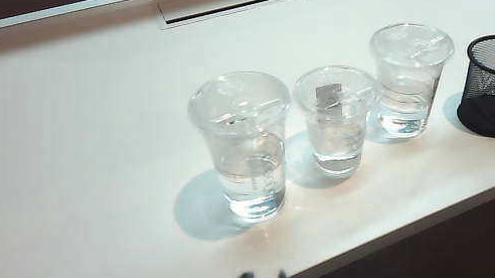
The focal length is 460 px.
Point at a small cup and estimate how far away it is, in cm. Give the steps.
Pixel: (335, 96)
Edges: (317, 163), (342, 66)
Size in the image = sqrt((342 - 317)^2 + (163 - 66)^2) = 100 px
True size: about 11.5 cm
Distance from the camera = focal length * true size / size in the image = 460 * 11.5 / 100 = 52.9 cm
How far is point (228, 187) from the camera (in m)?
0.466
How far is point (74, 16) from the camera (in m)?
0.882
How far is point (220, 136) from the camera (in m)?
0.402
